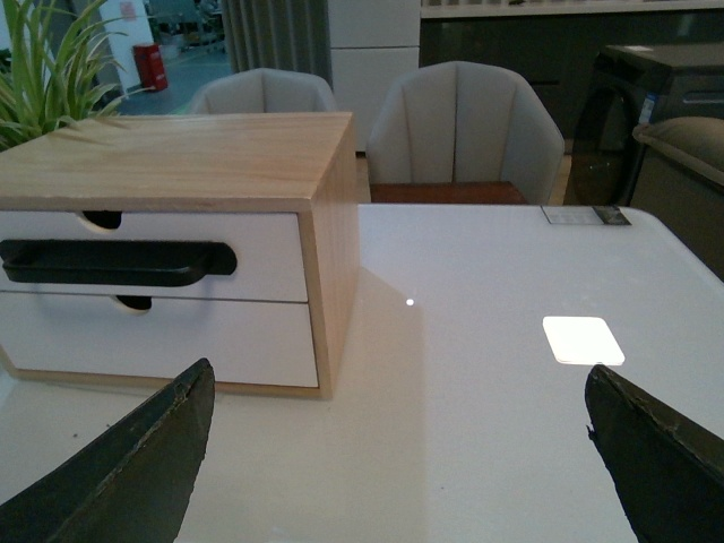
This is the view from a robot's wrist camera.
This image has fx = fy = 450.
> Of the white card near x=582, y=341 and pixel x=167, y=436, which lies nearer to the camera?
pixel x=167, y=436
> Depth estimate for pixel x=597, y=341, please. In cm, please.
52.3
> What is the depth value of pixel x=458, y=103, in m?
1.133
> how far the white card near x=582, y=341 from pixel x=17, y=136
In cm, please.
75.5
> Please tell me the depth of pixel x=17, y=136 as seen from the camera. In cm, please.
58.2
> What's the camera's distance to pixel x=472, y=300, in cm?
59.4
